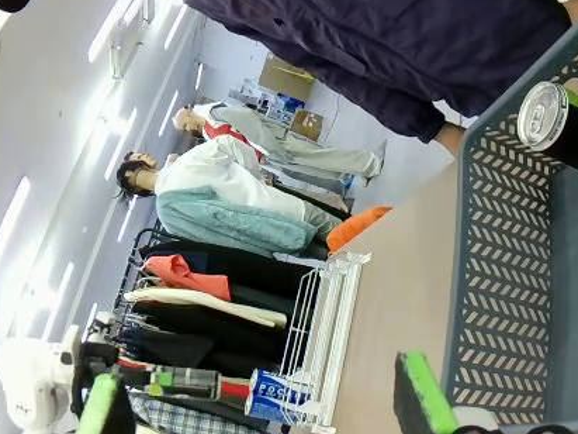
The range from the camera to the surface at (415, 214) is 89.5 cm.
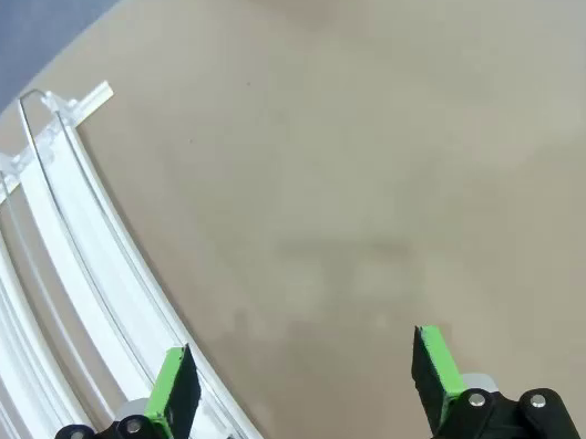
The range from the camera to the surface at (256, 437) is 22.7 cm.
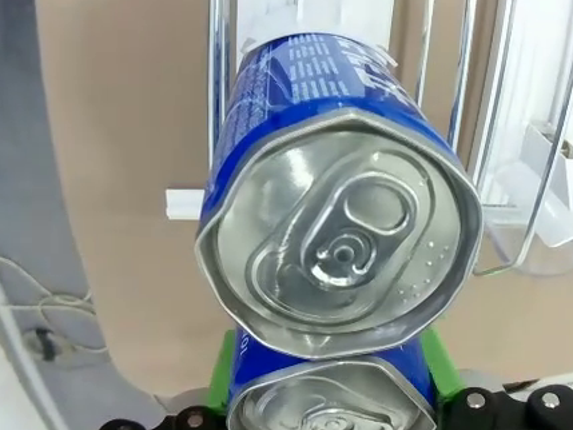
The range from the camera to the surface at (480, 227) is 8.3 cm.
